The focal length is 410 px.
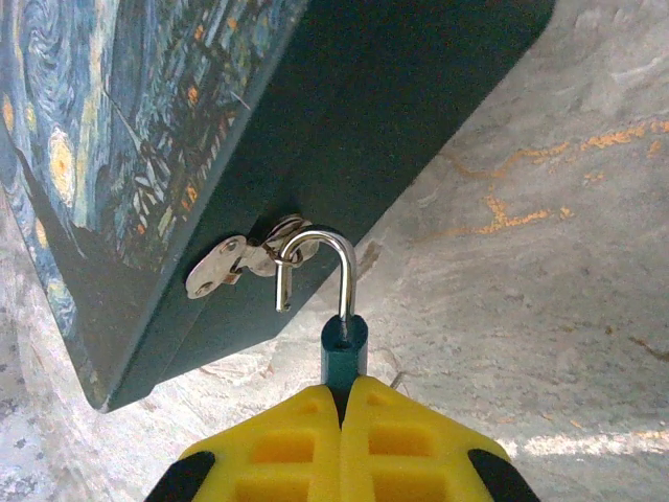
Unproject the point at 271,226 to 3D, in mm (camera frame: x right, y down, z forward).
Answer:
(-15, -6, 95)

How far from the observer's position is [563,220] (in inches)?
4.07

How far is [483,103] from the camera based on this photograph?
11.2 cm

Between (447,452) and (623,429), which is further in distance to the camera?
(623,429)

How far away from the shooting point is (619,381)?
100 millimetres

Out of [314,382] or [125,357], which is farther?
[314,382]

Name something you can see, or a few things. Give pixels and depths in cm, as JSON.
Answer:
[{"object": "hasp", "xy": [221, 267], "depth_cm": 9.0}]

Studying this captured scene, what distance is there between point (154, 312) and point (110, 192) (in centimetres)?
3.1

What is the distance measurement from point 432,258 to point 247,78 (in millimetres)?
85

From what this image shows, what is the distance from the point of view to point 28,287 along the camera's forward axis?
0.48 metres

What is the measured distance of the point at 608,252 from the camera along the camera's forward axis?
9.8 cm

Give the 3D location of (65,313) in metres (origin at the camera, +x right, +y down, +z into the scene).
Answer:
(-0.092, 0.021, 0.138)

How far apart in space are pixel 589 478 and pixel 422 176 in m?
0.10

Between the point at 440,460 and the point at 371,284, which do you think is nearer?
the point at 440,460

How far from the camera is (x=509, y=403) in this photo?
11.9 cm

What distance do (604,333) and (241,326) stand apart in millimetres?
110

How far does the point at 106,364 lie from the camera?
4.78 inches

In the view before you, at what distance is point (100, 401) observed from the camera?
0.13m
